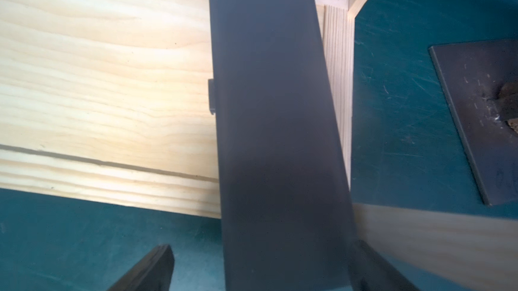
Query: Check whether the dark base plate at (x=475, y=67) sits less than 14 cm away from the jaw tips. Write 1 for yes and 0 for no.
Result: 0
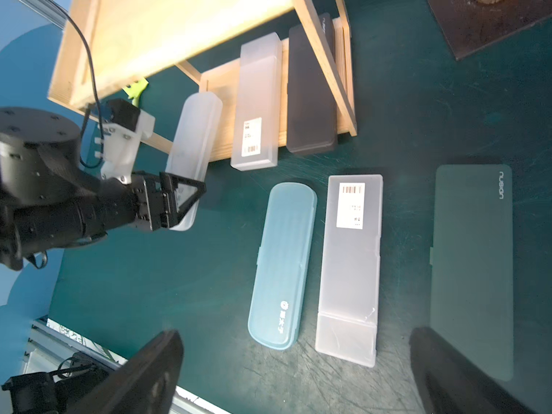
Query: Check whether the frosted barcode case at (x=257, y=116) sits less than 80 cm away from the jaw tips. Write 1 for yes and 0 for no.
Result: 1
